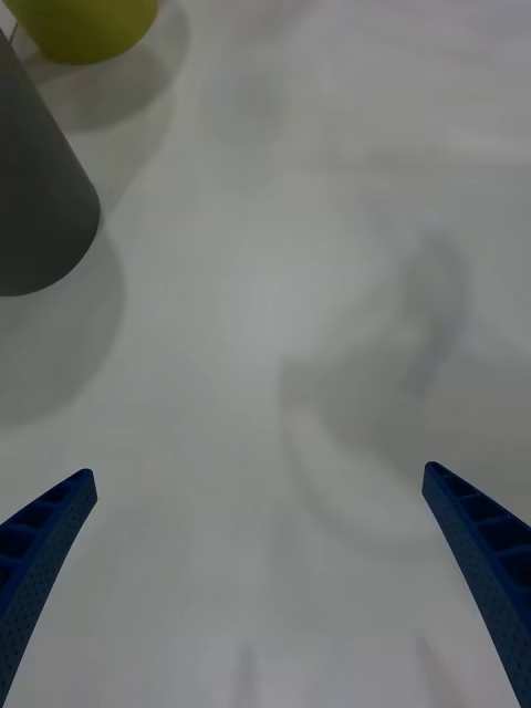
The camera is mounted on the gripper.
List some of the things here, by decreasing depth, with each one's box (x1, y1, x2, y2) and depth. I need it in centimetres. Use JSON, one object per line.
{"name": "yellow-green cup", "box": [6, 0, 158, 64], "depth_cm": 44.7}
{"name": "dark gray cylinder", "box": [0, 32, 100, 295], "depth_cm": 35.4}

